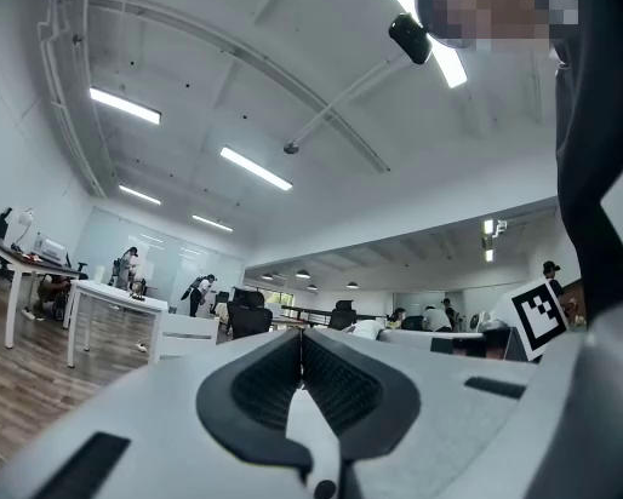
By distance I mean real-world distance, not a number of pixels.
[INFO] the point at (281,152)–the point at (268,184) distance: 117 cm.
[INFO] estimated depth of the point at (281,152): 310 cm.
[INFO] the point at (268,184) depth (from camera): 413 cm.
[INFO] measured depth of the point at (139,316): 310 cm.
[INFO] estimated 3D distance, the point at (212,311) to the point at (179,154): 444 cm.
[INFO] the point at (272,281) → the point at (139,316) length: 397 cm.
[INFO] the point at (346,217) depth from viewpoint: 348 cm.
[INFO] viewer distance to the point at (272,281): 608 cm.
